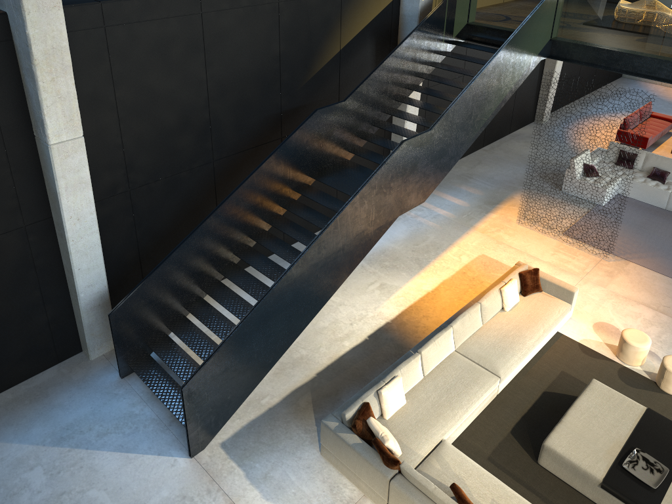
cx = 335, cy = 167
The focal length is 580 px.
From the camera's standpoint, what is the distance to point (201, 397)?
21.8 feet

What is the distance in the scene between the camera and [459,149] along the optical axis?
30.0ft

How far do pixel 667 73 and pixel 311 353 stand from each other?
708 cm

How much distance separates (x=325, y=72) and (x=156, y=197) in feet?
12.1

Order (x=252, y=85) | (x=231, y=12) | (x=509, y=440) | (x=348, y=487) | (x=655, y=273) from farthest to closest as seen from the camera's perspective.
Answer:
(x=655, y=273)
(x=252, y=85)
(x=231, y=12)
(x=509, y=440)
(x=348, y=487)

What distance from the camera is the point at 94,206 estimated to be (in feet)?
24.2

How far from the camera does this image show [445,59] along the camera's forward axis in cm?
1279

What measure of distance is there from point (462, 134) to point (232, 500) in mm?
5902

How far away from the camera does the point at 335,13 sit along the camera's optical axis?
988 centimetres

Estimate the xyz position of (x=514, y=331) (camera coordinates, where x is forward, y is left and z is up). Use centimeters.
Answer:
(838, -259, -239)

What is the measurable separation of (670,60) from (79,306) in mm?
9505

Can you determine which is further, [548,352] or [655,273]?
[655,273]

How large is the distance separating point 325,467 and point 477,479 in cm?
174

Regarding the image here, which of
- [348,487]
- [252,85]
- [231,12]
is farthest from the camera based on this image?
[252,85]

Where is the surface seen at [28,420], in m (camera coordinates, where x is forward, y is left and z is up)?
(7.30, 3.90, -3.20)

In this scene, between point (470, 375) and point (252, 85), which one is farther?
point (252, 85)

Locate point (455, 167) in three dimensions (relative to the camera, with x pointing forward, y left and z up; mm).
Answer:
(14330, -2964, 21)

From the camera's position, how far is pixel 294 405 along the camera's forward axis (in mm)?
7586

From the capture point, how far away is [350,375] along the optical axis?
809 centimetres

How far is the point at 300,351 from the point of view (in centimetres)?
849

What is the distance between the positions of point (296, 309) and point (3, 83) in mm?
4359

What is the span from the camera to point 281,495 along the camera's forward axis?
6465 millimetres
